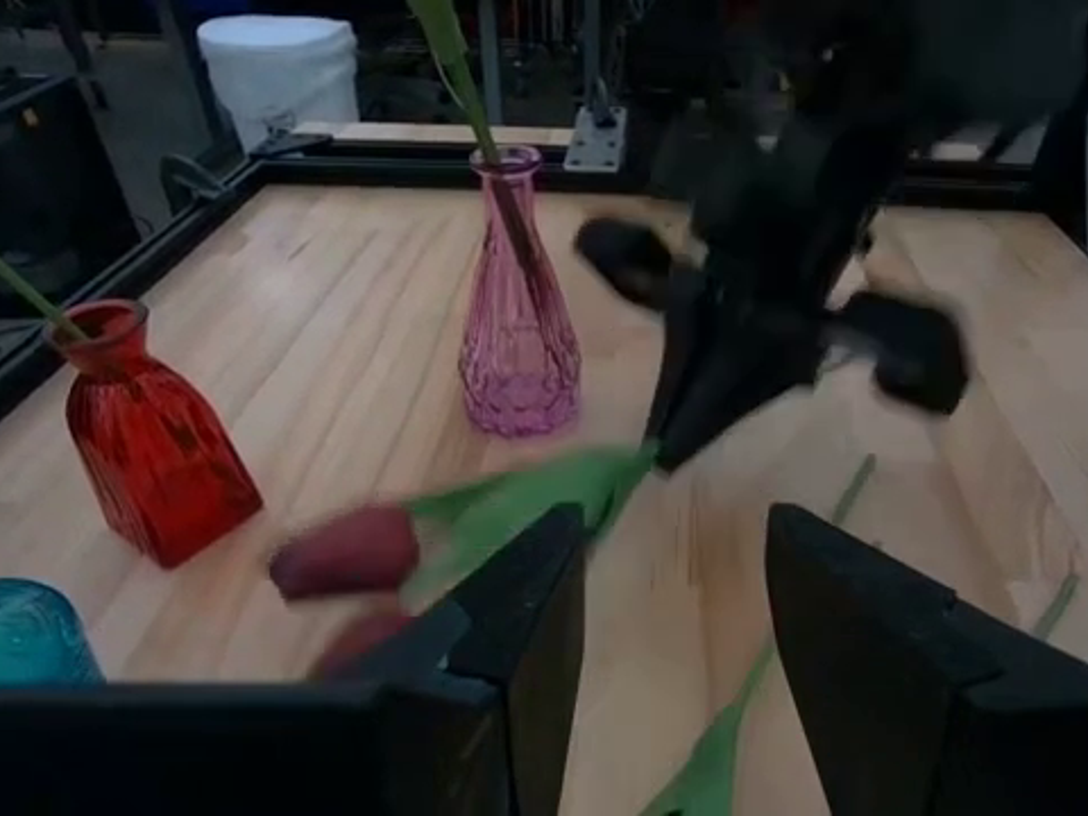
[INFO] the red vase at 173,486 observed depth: 326 mm
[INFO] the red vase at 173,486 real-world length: 116 mm
